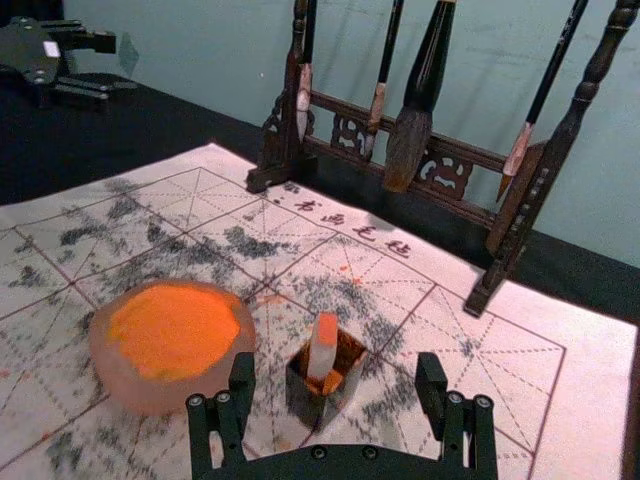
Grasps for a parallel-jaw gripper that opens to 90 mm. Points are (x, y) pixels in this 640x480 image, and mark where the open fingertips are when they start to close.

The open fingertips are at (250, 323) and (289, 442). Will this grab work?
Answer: No

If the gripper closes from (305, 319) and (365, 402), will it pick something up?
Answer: Yes

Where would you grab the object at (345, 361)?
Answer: [[302, 314], [348, 425]]

